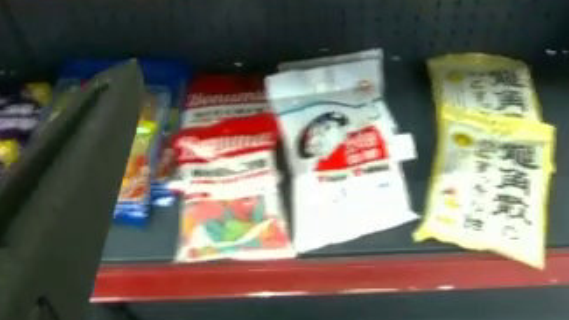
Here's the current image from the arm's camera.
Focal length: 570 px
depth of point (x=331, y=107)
67.9cm

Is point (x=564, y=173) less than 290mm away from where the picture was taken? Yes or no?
no

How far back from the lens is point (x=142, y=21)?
73.9cm

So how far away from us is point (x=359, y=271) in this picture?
62.7cm

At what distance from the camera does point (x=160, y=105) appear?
72.5cm

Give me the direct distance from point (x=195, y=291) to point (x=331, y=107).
25.4cm

